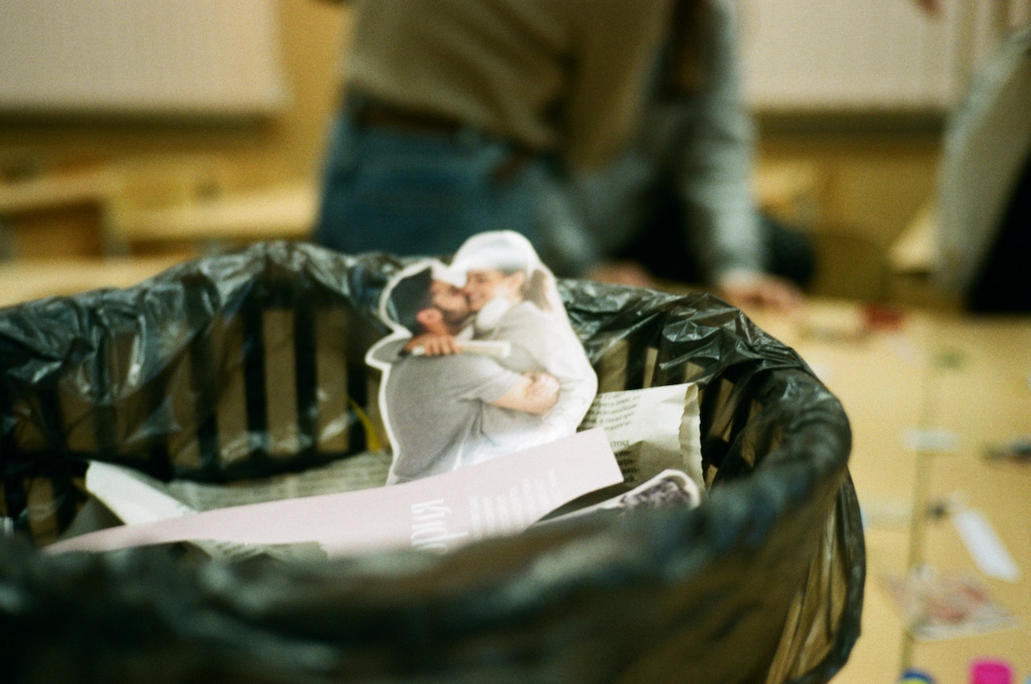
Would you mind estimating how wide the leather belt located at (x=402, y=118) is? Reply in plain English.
Approximately 0.04 m.
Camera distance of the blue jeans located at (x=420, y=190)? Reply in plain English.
1.72 m, roughly.
